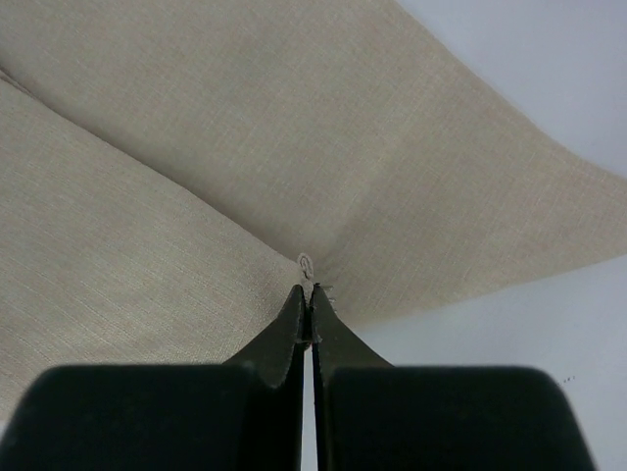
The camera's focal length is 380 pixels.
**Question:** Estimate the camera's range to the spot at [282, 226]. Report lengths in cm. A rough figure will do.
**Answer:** 21 cm

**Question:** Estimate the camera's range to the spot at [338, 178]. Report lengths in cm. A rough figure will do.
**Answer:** 21 cm

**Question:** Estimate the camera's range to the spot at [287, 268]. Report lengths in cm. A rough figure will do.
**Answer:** 21 cm

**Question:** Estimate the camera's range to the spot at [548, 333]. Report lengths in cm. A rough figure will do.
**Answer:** 25 cm

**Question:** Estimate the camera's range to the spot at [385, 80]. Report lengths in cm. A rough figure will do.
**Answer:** 22 cm

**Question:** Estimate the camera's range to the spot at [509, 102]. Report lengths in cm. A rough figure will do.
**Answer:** 23 cm

